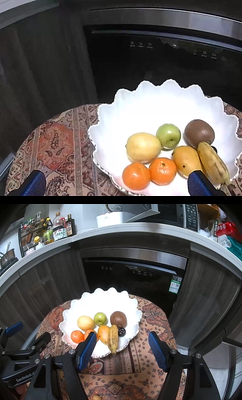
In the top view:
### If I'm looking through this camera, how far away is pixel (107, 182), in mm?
283 millimeters

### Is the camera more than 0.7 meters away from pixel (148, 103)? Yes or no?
No

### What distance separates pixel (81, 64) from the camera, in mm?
643 millimeters

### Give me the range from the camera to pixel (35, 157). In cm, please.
33.6 centimeters

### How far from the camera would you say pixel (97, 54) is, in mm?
598 millimeters

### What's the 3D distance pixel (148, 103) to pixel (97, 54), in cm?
30.1 centimeters

